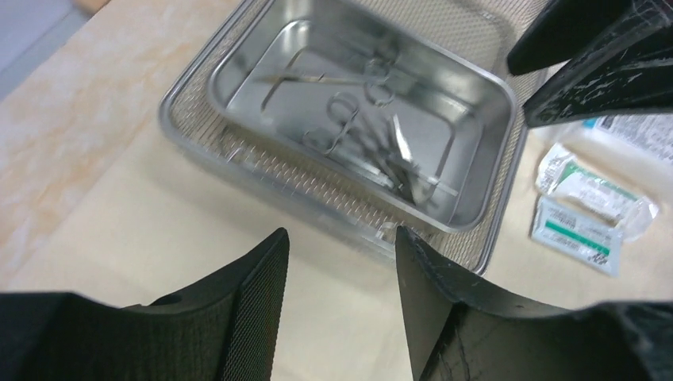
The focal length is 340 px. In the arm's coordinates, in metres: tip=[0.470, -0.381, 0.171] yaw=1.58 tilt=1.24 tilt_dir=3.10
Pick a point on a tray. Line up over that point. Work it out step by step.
Tray: at (318, 35)
Going straight down, the gripper lands at: (317, 275)
Offset right in the picture ~ -0.008 m
Offset up in the picture ~ 0.235 m
Picture right, in the arm's axes = (cos(yaw), sin(yaw)) = (cos(1.58), sin(1.58)) = (-0.009, 1.000)
Picture up, in the arm's axes = (-sin(yaw), cos(yaw)) = (-1.000, -0.009)
Move = offset right * picture right + offset up * picture up = -0.008 * (-0.009, 1.000) + 0.235 * (-1.000, -0.009) = (-0.235, -0.010) m
Target = tip + move = (0.470, -0.381) + (-0.235, -0.010) = (0.235, -0.391) m
Length of the move = sqrt((-0.235)**2 + (-0.010)**2) = 0.235 m
Lined up to begin with (within 0.02 m)? 0.235 >= 0.02, so no
